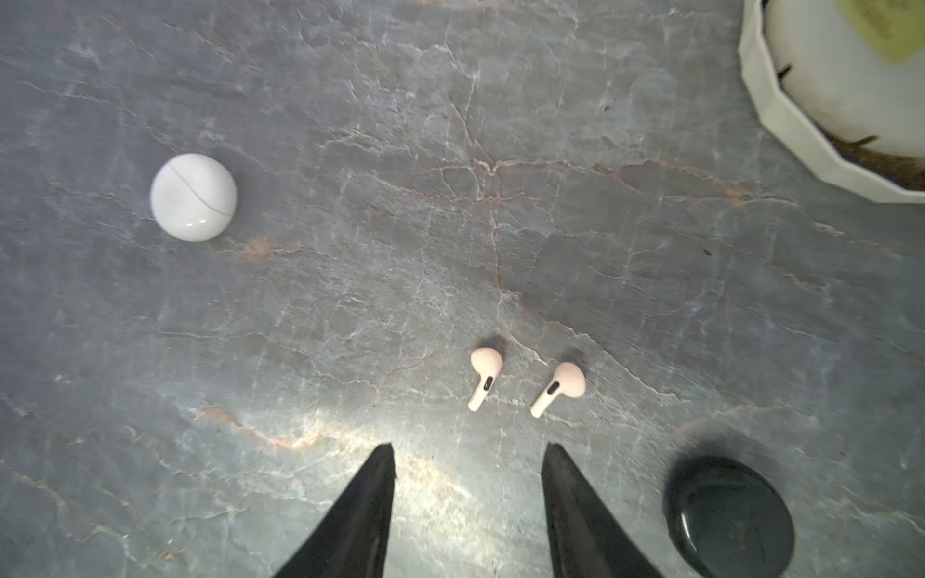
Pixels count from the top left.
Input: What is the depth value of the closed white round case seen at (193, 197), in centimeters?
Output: 19.0
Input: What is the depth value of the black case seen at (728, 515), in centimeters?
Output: 14.1
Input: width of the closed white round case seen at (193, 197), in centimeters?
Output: 5.1
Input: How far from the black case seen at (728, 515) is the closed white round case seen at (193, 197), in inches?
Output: 12.3
